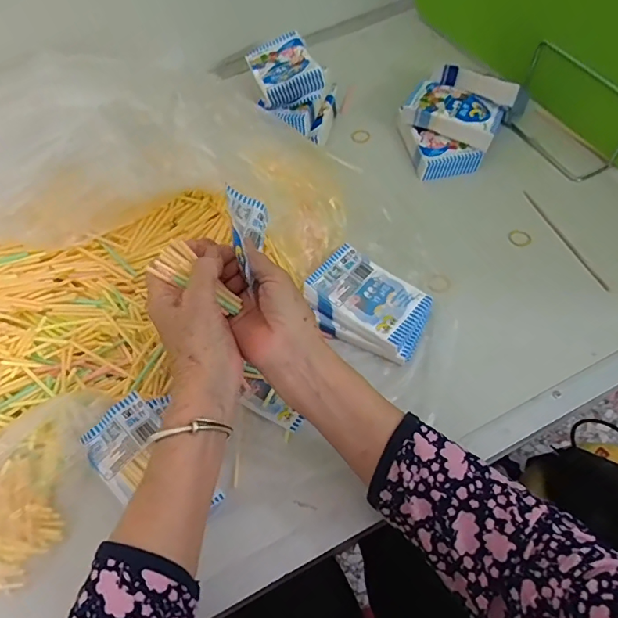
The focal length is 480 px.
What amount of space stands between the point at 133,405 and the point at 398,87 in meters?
0.520

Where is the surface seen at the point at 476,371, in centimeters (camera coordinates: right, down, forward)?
(15.4, 5.9, 44.0)

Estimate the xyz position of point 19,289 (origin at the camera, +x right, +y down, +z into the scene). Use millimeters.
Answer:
(-273, -17, 446)

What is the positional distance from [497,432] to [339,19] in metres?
0.706

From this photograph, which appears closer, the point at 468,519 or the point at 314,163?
the point at 468,519

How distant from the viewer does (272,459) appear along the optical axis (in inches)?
15.58

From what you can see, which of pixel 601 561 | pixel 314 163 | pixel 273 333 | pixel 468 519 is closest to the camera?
pixel 601 561

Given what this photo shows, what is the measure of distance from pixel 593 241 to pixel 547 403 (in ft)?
0.626

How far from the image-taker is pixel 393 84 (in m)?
0.658

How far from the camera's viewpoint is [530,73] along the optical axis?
62.7 centimetres

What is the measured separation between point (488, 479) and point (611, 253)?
0.302 meters

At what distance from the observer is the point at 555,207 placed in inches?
20.88

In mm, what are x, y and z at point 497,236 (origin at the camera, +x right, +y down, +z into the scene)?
(198, -75, 518)

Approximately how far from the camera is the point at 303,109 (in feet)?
1.873

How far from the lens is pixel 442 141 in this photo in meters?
0.566

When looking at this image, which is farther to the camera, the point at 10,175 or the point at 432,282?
the point at 432,282

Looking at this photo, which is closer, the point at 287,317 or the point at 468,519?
the point at 468,519

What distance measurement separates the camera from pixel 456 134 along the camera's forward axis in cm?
55.5

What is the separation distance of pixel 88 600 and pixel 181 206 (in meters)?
0.400

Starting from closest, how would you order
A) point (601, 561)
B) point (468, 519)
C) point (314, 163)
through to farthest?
1. point (601, 561)
2. point (468, 519)
3. point (314, 163)

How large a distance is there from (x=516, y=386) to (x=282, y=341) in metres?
0.228

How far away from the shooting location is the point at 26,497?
0.372 meters

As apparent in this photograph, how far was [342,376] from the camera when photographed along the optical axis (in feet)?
1.143
